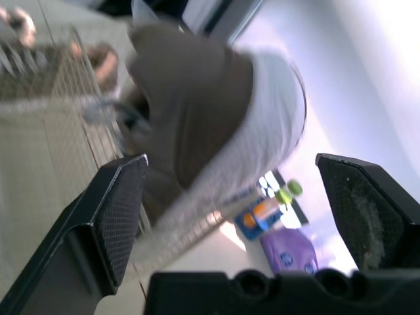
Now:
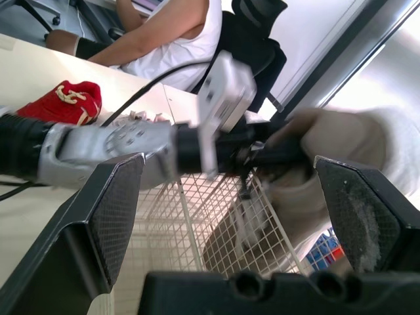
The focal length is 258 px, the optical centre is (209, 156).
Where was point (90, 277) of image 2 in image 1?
on the gripper
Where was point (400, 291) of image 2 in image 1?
on the gripper
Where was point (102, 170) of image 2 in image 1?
on the gripper
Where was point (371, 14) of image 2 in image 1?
out of view
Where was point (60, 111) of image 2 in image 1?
out of view
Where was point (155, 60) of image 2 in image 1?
out of view
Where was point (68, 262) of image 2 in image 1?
on the gripper
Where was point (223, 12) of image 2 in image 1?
out of view
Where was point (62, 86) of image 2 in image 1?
out of view
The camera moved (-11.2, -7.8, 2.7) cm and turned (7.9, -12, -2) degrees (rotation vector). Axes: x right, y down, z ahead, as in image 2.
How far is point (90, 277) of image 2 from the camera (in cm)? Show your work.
Match in image 1: it moves with the camera, so can't triangulate
Depth ≈ 6.6 cm
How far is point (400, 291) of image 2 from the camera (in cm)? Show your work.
Match in image 1: it moves with the camera, so can't triangulate
Depth ≈ 4.5 cm
